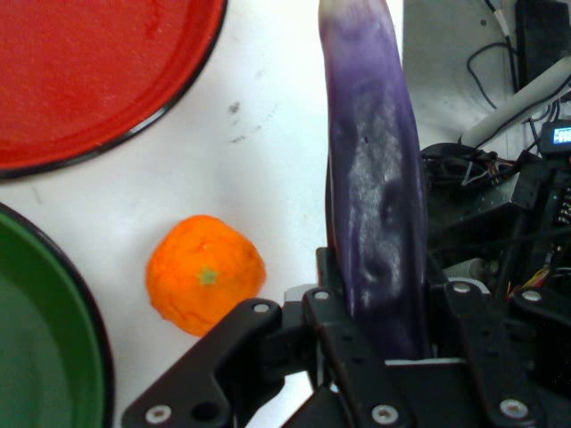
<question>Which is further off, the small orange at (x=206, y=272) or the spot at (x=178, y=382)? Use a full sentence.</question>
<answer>Comparing the small orange at (x=206, y=272) with the spot at (x=178, y=382), the object at greater depth is the small orange at (x=206, y=272).</answer>
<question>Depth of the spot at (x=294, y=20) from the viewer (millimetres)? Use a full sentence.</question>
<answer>The spot at (x=294, y=20) appears at a camera distance of 342 millimetres.</answer>
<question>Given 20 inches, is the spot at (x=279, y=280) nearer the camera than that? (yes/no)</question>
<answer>Yes.</answer>
